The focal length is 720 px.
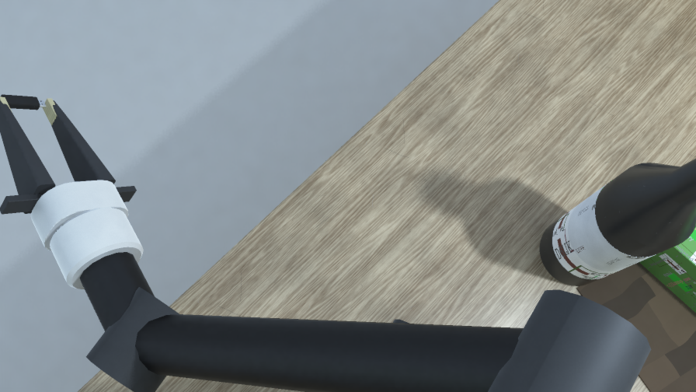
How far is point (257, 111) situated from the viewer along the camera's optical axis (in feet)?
4.882

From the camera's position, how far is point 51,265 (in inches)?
53.71

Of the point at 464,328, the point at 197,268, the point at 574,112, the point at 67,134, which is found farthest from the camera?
the point at 197,268

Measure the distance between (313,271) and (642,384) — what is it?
1.203 ft

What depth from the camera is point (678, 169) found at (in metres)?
0.555

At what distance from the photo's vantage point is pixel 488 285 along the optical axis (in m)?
0.774

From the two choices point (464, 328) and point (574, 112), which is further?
point (574, 112)

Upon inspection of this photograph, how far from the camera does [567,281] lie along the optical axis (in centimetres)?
76.9

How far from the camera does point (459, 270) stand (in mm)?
776

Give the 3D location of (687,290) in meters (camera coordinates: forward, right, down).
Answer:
(0.759, 0.359, 0.100)

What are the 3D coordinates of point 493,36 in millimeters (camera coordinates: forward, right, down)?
(863, 175, -191)

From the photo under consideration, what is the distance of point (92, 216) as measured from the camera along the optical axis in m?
0.566

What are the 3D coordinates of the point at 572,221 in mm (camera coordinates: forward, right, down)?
(697, 218, 25)

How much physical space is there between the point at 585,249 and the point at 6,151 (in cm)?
52.6

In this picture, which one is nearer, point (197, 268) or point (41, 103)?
point (41, 103)

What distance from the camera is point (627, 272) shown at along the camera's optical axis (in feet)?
2.584

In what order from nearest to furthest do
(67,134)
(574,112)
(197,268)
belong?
(67,134), (574,112), (197,268)

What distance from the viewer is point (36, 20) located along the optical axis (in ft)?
4.949

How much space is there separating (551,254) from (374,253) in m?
0.186

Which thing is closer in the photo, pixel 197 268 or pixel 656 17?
pixel 656 17

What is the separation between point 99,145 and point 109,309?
968 mm

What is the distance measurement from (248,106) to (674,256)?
3.156 feet

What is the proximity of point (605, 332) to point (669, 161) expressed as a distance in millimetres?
566
